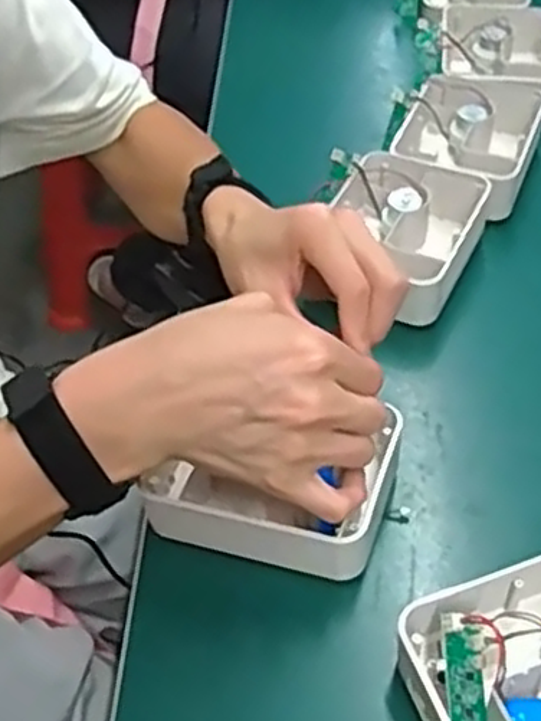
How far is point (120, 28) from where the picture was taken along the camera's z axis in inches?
49.19

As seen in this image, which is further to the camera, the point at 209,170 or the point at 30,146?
the point at 30,146

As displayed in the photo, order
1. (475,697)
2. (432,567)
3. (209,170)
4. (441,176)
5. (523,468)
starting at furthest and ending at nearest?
(441,176)
(209,170)
(523,468)
(432,567)
(475,697)

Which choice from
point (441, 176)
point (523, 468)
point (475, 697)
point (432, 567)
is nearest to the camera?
point (475, 697)

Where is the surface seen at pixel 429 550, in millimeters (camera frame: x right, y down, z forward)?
(88, 105, 481)

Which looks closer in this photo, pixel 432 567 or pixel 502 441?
pixel 432 567

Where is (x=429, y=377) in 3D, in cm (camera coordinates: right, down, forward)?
(10.7, 1.2, 59.5)

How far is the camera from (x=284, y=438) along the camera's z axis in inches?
16.03

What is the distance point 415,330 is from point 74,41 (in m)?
0.309

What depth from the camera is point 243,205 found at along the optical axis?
548mm

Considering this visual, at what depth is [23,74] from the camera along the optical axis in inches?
25.54

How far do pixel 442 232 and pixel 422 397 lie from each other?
0.514 feet

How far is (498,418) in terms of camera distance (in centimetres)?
56.5

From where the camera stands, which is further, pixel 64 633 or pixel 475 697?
pixel 64 633

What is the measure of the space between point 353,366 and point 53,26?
367mm

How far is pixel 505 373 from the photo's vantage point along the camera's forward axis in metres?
0.592

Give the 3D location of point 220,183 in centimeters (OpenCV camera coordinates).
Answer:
(-3.0, -11.0, 58.3)

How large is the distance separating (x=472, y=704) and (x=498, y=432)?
202 mm

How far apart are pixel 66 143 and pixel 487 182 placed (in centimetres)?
31.5

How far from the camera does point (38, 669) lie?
0.607 meters

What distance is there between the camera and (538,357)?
59.6 centimetres

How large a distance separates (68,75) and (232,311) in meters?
0.320

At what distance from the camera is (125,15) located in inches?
49.09
